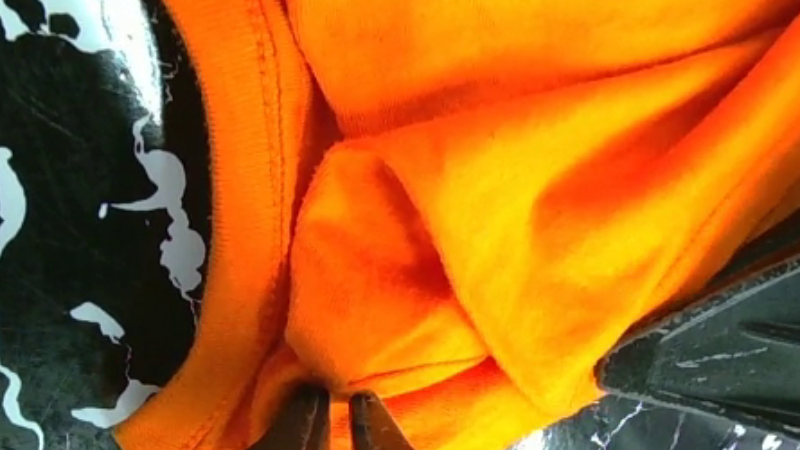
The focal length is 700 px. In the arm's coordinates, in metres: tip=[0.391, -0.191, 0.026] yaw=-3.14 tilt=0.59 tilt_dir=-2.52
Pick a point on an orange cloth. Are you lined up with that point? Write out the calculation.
Orange cloth: at (583, 81)
Spot straight below the gripper: (338, 405)
Gap right in the image ≈ 0.055 m
Gap up in the image ≈ 0.062 m
Image right, in the arm's axes = (cos(yaw), sin(yaw)) = (cos(-3.14), sin(-3.14)) = (-1.000, -0.002)
Image up, in the arm's axes = (-sin(yaw), cos(yaw)) = (0.002, -1.000)
Move = gap right × image right + gap up × image up = 0.055 × (-1.000, -0.002) + 0.062 × (0.002, -1.000) = (-0.055, -0.062) m
New position = tip + move = (0.391, -0.191) + (-0.055, -0.062) = (0.336, -0.253) m
Length of the move = √((-0.055)² + (-0.062)²) = 0.083 m
Lined up (within 0.02 m)? 0.083 ≥ 0.02, so no
